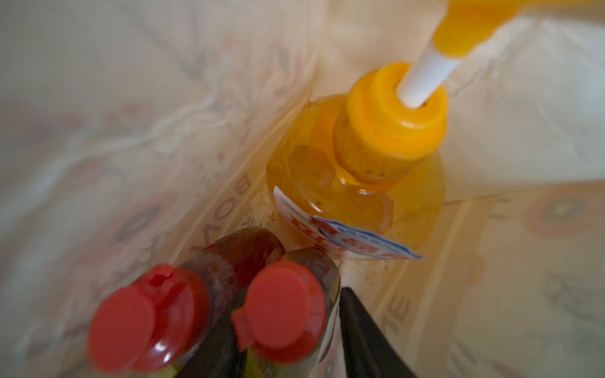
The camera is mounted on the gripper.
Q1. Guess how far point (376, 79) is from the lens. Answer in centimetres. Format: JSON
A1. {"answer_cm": 6}

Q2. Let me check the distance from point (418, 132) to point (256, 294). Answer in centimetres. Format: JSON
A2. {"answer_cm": 7}

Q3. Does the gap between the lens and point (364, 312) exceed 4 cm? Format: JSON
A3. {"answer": true}

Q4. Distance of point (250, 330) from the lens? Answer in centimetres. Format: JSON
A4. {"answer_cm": 6}

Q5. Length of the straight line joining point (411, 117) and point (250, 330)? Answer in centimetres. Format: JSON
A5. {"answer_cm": 7}

